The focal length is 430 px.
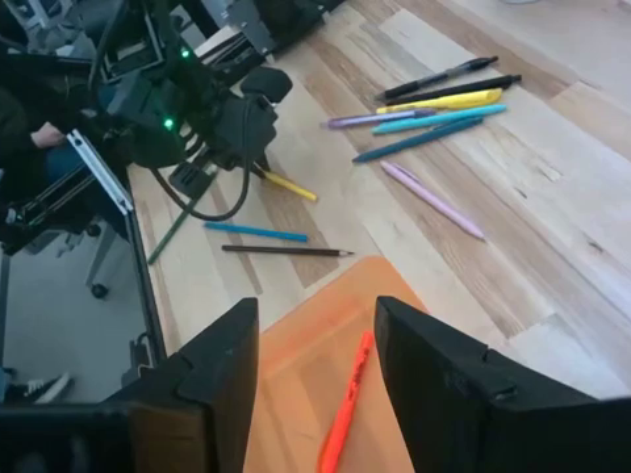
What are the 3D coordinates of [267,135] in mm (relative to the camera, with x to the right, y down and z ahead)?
(-52, -107, 453)

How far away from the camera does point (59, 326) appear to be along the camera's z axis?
6.170ft

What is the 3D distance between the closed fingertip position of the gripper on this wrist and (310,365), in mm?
325

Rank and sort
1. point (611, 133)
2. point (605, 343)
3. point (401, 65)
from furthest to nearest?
point (401, 65), point (611, 133), point (605, 343)

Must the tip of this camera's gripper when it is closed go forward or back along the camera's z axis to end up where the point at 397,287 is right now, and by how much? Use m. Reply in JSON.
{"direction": "forward", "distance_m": 0.312}

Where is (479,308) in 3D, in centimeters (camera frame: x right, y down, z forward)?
(14.1, 6.2, 38.4)

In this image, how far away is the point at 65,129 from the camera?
0.618 meters

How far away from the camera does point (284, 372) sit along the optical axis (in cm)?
42.4

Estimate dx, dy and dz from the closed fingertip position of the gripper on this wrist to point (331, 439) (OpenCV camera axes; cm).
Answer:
(1.3, 15.6, 25.8)

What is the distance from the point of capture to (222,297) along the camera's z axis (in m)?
0.498

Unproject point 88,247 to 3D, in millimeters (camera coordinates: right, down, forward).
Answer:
(-1152, 57, 2062)

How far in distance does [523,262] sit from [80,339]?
1.902m

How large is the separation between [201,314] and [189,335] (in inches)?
1.10

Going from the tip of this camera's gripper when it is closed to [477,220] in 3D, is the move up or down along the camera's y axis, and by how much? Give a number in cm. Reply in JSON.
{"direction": "up", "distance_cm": 3.5}

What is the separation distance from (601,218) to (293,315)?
290 millimetres

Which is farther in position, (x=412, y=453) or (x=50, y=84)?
(x=50, y=84)

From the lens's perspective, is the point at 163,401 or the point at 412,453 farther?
the point at 412,453

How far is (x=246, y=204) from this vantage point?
55.5cm

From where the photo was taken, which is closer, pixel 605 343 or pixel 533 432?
pixel 533 432

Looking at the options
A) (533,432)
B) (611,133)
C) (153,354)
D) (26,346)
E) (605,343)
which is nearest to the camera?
(533,432)

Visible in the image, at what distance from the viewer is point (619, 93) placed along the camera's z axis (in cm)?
42.7

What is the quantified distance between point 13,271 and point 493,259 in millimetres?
2625

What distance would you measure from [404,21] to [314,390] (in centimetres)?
49.8

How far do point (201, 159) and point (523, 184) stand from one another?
336 mm

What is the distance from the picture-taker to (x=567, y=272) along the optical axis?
371mm

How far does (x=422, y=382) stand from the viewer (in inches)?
3.13

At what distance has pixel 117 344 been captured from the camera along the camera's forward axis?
1.684 m
